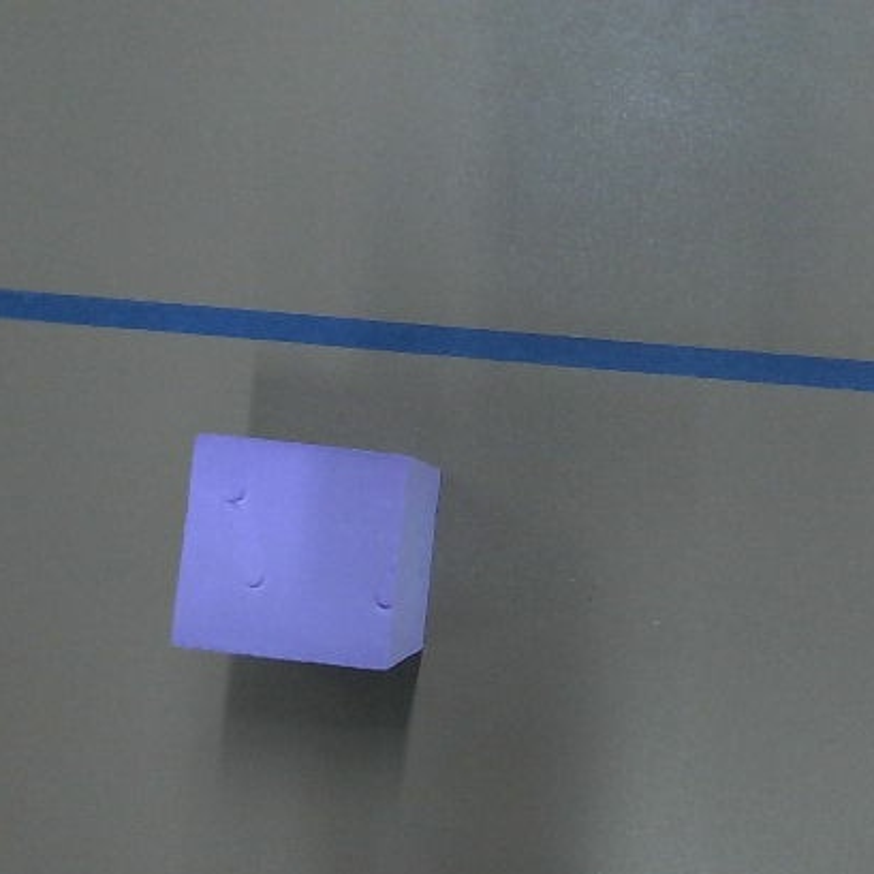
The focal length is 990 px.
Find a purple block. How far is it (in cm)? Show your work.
Location: (306, 560)
Endpoints: (185, 538), (429, 567)
Size in pixels = √((429 − 185)² + (567 − 538)²) = 246 px
Physical size ≈ 7.3 cm
Distance = focal length × physical size ÷ size in pixels = 990 × 7.3 ÷ 246 = 29.4 cm
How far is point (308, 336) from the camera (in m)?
0.335
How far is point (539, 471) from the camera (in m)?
0.330
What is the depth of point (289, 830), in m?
0.330
